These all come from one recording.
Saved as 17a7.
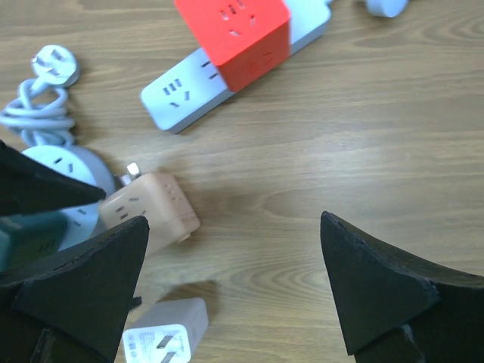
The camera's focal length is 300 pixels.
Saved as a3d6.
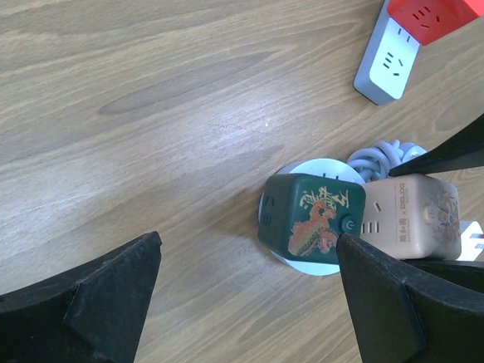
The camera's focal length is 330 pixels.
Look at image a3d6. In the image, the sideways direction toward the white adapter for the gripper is right.
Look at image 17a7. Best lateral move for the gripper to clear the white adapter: right.
